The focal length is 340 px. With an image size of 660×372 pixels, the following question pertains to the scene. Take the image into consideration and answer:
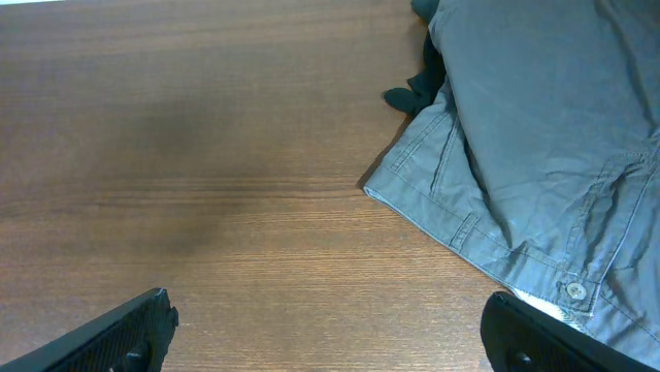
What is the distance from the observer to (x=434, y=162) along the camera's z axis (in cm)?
39.3

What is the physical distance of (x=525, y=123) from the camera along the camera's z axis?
37.5cm

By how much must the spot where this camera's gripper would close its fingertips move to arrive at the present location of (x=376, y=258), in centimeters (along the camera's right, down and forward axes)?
(5.3, 4.4, 26.1)

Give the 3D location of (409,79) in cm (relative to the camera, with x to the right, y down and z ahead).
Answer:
(11.6, -14.8, 46.9)

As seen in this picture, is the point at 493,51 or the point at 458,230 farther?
the point at 493,51

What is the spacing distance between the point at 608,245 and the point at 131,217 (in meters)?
0.511

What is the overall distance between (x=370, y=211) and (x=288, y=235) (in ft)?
0.318

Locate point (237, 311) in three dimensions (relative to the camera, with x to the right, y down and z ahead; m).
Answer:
(-0.091, 0.129, 0.340)

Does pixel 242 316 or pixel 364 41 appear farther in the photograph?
pixel 364 41

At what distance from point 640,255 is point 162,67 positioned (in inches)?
24.90

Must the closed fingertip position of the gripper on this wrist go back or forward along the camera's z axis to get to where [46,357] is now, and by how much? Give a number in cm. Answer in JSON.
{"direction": "back", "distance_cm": 3.7}

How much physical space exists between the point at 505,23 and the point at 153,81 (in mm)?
506

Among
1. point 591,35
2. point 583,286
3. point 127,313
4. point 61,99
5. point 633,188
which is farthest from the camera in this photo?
point 61,99

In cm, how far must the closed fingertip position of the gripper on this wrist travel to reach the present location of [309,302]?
26.0

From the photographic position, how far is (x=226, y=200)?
0.398m

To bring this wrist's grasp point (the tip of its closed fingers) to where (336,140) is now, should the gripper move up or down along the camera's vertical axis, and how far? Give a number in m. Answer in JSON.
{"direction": "up", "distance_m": 0.092}

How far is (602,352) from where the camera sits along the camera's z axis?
0.199 feet

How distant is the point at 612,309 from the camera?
0.299 metres

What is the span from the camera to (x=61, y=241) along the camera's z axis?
1.265 ft

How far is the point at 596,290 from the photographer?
12.10 inches

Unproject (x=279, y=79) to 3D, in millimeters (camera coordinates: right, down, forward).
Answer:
(-68, -153, 485)

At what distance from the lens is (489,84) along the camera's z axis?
401mm

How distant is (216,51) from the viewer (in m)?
0.521

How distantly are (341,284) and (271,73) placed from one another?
1.042 feet

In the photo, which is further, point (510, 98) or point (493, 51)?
point (493, 51)

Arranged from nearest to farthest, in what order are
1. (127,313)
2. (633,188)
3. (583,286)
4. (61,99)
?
(127,313) < (583,286) < (633,188) < (61,99)

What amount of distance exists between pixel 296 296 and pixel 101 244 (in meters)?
0.235
